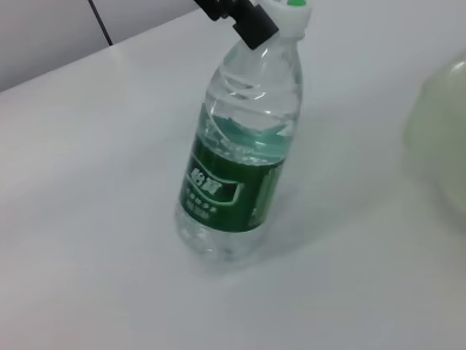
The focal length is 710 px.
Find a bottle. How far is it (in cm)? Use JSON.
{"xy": [252, 101], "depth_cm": 39.8}
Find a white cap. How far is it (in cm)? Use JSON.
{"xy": [286, 8], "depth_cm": 38.8}
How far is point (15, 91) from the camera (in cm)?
80.1
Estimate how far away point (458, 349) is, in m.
0.382
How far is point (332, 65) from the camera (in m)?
0.662
